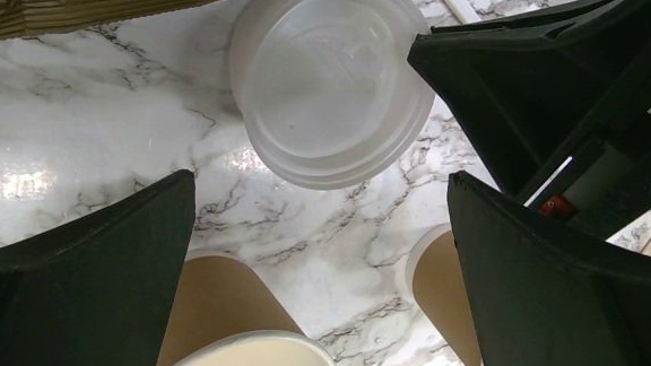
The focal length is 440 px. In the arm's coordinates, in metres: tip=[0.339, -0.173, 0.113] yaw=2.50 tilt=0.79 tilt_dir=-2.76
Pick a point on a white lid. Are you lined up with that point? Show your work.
White lid: at (332, 102)
Going straight down, the gripper lands at: (274, 147)
Error right in the image ≈ 0.030 m
Error up in the image ≈ 0.017 m
Image right, in the arm's axes = (cos(yaw), sin(yaw)) = (cos(2.50), sin(2.50)) = (-0.801, 0.598)
Image up, in the arm's axes = (-sin(yaw), cos(yaw)) = (-0.598, -0.801)
Move = error right × image right + error up × image up = 0.030 × (-0.801, 0.598) + 0.017 × (-0.598, -0.801) = (-0.034, 0.004) m
New position = tip + move = (0.339, -0.173) + (-0.034, 0.004) = (0.305, -0.169) m
Length of the move = √((-0.034)² + 0.004²) = 0.034 m
Lined up (within 0.02 m)? 0.034 ≥ 0.02, so no
